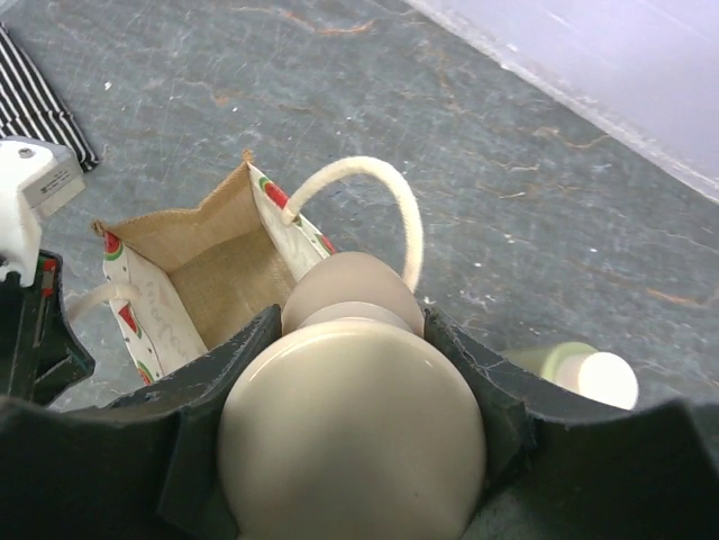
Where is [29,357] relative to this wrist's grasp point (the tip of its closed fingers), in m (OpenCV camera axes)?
(-0.170, 0.028, 0.077)

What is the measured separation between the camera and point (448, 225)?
51.0 centimetres

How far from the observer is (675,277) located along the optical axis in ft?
1.760

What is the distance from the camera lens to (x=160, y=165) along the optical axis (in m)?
0.480

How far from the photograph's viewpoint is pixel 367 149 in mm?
519

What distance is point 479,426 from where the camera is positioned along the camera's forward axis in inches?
3.16

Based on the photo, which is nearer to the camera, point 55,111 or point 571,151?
point 55,111

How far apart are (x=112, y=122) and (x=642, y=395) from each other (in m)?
0.671

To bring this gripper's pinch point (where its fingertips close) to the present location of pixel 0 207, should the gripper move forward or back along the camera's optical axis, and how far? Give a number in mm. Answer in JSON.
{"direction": "forward", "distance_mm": 48}

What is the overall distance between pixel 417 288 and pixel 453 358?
15.24 inches

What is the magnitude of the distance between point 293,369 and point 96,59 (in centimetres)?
56.6

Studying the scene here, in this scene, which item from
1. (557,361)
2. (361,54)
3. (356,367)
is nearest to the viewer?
(356,367)

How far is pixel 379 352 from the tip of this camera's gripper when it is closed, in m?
0.057

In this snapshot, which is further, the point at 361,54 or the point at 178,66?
the point at 361,54

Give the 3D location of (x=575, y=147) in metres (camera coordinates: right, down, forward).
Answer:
(0.279, -0.159, 0.561)

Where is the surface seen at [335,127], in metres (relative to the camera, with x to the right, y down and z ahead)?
(-0.028, -0.170, 0.520)

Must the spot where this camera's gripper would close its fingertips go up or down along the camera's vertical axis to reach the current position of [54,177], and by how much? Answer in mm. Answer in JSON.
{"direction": "up", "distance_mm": 65}

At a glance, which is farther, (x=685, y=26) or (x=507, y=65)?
(x=507, y=65)

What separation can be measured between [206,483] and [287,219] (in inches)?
11.67

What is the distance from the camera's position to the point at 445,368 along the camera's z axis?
94mm

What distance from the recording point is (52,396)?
283mm

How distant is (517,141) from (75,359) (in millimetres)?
519

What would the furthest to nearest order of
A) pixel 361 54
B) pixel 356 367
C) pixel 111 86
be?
pixel 361 54
pixel 111 86
pixel 356 367

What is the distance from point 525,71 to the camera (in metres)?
0.576

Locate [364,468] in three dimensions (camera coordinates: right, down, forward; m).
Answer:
(0.001, 0.040, 0.089)

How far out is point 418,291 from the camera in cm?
48.6

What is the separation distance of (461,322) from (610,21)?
376 mm
